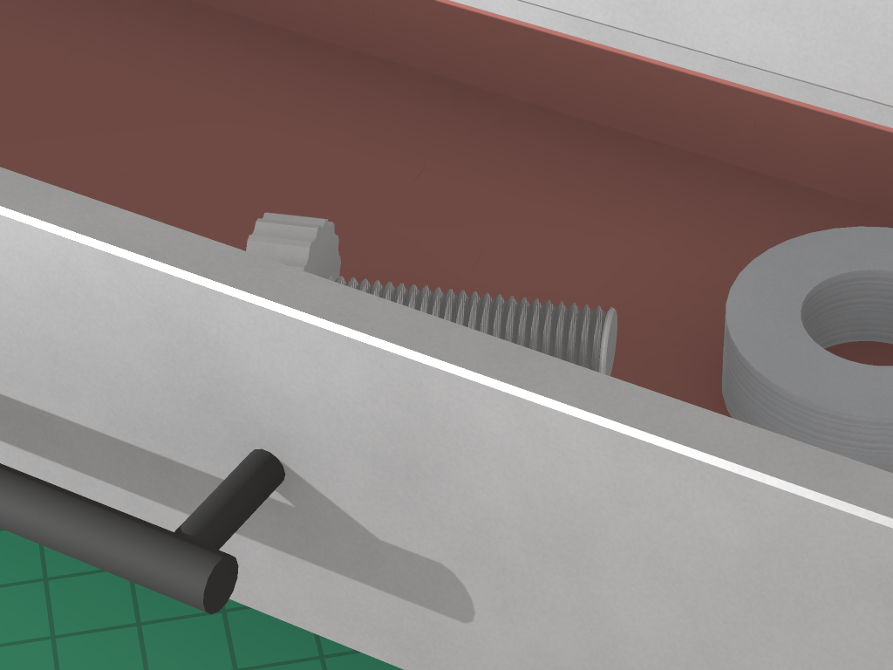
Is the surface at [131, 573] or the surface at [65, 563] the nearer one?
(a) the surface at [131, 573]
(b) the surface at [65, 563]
(a)
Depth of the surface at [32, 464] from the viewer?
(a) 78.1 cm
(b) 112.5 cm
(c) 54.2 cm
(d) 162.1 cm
(c)
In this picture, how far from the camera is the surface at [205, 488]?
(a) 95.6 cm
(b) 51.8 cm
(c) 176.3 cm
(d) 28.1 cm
(b)
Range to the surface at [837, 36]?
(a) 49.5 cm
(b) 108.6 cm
(a)
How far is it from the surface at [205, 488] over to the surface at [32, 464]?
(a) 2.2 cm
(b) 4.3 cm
(b)
